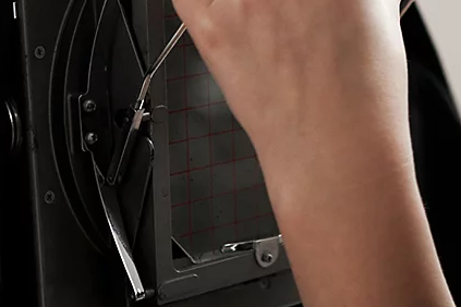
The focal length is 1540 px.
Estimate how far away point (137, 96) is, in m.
0.744
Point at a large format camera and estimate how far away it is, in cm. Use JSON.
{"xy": [128, 45], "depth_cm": 75.3}
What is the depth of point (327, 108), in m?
0.640
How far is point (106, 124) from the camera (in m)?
0.773
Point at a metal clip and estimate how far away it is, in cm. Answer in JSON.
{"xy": [258, 249], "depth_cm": 78.5}
